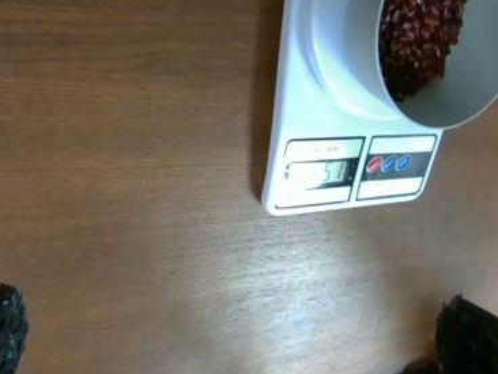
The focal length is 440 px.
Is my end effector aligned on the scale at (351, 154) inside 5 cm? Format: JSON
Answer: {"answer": false}
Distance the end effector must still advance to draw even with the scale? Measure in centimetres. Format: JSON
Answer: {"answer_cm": 23.0}
